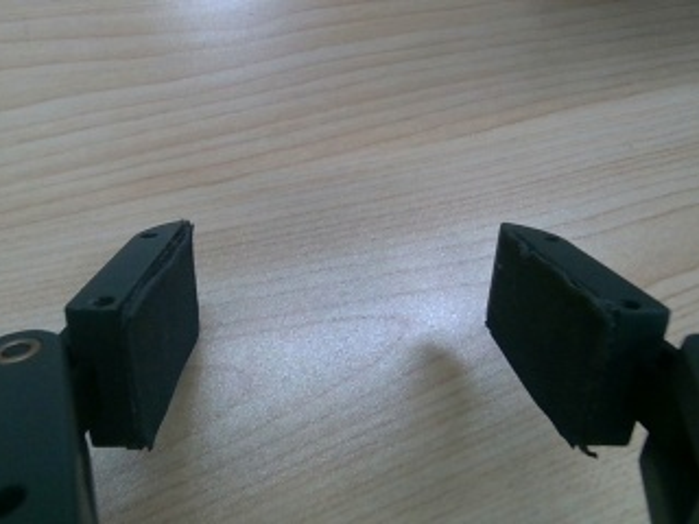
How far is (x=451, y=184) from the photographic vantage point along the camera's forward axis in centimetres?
14.5

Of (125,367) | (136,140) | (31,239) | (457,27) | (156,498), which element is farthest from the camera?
(457,27)

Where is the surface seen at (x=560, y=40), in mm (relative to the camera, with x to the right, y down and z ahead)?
(84, -89, 195)

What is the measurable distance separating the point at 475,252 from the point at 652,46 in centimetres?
14.2

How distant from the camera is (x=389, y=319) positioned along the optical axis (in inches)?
4.65

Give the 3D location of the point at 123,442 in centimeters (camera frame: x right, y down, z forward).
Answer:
(-3.4, 2.7, 6.9)

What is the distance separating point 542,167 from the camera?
155 millimetres

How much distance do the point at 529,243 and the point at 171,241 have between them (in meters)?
0.066

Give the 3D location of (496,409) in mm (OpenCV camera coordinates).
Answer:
(34, 34, 111)

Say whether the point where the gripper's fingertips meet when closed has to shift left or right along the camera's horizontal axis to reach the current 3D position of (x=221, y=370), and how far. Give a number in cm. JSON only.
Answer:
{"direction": "left", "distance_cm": 2.5}

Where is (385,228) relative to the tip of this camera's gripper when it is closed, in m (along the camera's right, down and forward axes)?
(0.013, -0.005, 0.024)

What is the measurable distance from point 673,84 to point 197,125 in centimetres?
18.0

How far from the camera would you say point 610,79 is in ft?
0.612

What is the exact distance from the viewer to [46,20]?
6.01 inches

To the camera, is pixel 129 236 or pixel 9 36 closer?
pixel 129 236

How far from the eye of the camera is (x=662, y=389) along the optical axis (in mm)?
70

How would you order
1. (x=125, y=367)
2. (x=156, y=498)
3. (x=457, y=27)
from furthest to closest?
(x=457, y=27) → (x=156, y=498) → (x=125, y=367)

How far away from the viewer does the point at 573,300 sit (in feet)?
0.253

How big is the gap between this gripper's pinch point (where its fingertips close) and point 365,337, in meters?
0.025

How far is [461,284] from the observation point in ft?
0.417

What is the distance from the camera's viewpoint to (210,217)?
4.90 inches

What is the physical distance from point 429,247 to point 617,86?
11.4cm

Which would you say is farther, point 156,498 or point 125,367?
point 156,498

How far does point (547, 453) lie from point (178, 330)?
8.4cm

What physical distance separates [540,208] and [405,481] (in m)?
0.089

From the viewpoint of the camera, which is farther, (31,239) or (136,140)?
(136,140)

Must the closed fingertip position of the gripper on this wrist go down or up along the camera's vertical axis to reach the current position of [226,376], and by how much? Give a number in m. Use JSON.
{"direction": "down", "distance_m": 0.030}
